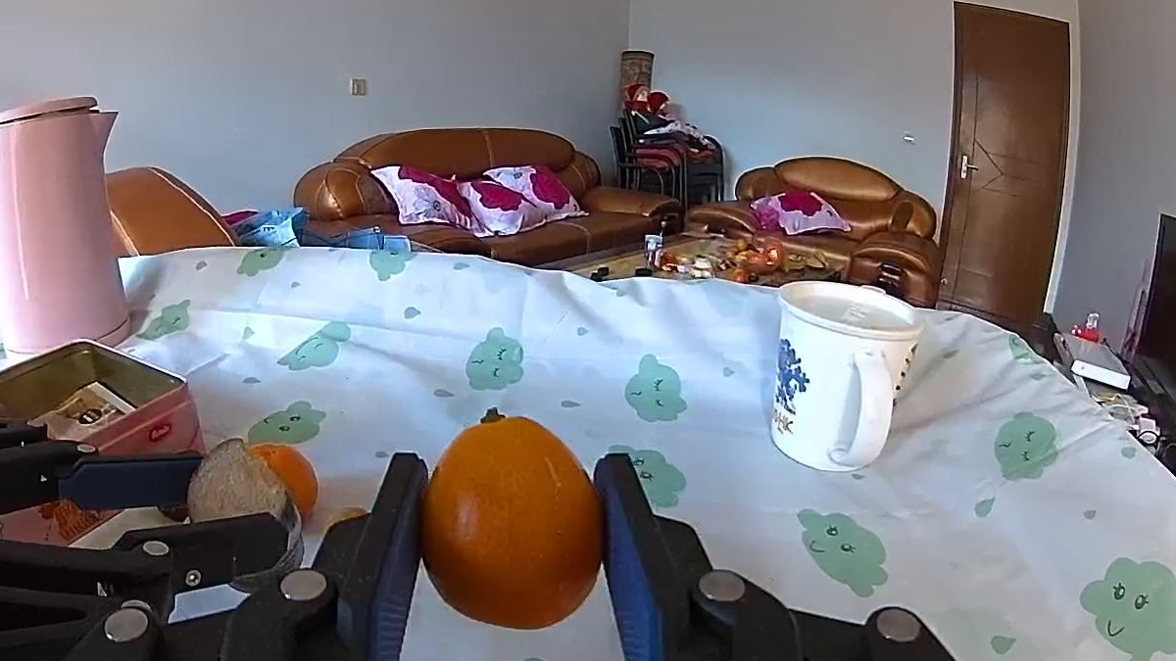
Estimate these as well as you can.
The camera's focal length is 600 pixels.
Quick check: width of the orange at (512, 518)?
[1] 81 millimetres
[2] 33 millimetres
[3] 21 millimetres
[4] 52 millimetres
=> 2
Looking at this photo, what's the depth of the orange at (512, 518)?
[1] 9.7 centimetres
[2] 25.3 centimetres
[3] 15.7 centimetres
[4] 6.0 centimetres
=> 1
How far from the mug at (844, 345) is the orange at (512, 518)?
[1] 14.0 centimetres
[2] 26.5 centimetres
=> 2
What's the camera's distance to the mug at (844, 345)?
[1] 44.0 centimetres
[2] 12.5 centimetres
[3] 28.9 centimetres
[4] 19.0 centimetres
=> 3
